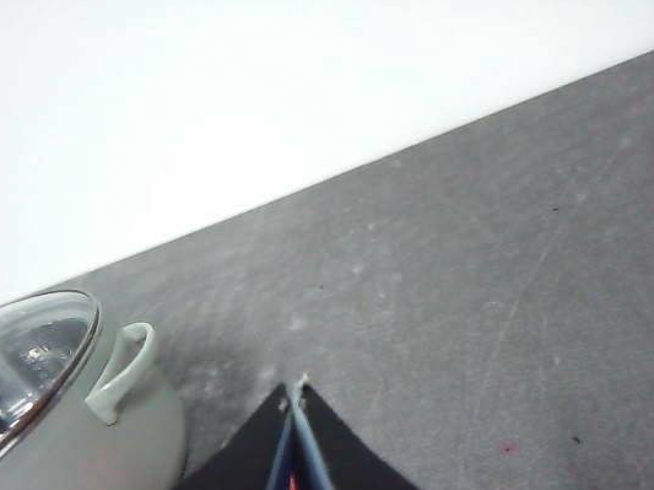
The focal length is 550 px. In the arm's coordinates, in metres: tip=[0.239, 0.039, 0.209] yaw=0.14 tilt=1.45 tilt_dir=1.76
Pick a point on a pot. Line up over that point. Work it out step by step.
Pot: pixel (52, 453)
Going straight down, the gripper lands: below the image
Error right in the image ≈ -0.180 m
Error up in the image ≈ 0.125 m
Image right, in the arm's axes = (cos(yaw), sin(yaw)) = (cos(0.14), sin(0.14)) = (0.990, 0.140)
Image up, in the arm's axes = (-sin(yaw), cos(yaw)) = (-0.140, 0.990)
Move = error right × image right + error up × image up = -0.180 × (0.990, 0.140) + 0.125 × (-0.140, 0.990) = (-0.196, 0.099) m
Goal = tip + move = (0.239, 0.039) + (-0.196, 0.099) = (0.043, 0.138) m
Distance to move = √((-0.196)² + 0.099²) = 0.220 m
Lined up before the move (within 0.02 m)? 0.220 ≥ 0.02, so no
